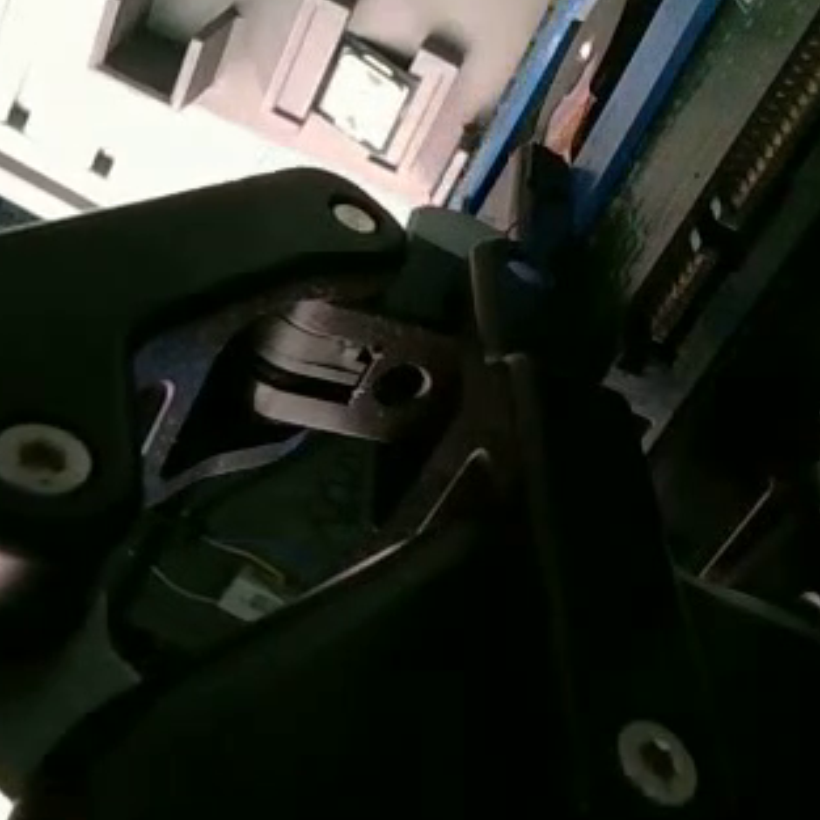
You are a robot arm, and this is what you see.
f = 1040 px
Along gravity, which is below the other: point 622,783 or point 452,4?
Point 452,4 is lower.
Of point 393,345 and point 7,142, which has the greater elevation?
Point 393,345 is higher.
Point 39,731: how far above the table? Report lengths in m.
It's 0.369 m up.
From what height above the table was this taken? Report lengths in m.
It's 0.409 m up.
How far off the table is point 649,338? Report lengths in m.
Its height is 0.305 m.
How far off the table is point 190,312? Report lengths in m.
It's 0.335 m up.
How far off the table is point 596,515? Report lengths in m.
It's 0.343 m up.
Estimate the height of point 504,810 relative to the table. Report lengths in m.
It's 0.367 m up.
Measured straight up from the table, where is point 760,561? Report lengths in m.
It's 0.318 m up.
